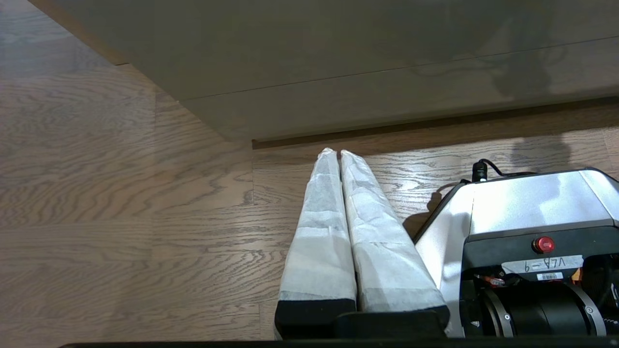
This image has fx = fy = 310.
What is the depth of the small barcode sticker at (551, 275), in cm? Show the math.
Actual span ≈ 4.2 cm
Opposite edges: (537, 277), (562, 275)
Span in the image = √((562 − 537)² + (277 − 275)²) = 25 px
Depth = focal length × actual span / span in the image = 310 × 4.2 / 25 = 52.1 cm
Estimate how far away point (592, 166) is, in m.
0.815
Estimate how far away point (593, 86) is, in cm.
68.9
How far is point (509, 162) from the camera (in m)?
0.844
